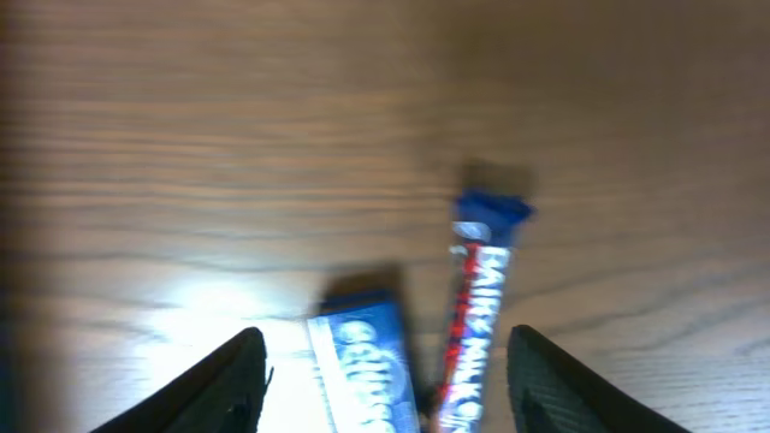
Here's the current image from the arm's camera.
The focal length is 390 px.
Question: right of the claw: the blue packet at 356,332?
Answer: No

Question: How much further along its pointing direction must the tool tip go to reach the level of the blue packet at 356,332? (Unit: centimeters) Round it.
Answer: About 7cm

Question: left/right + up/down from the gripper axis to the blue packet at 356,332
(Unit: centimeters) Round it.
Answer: Left: 1cm; down: 5cm

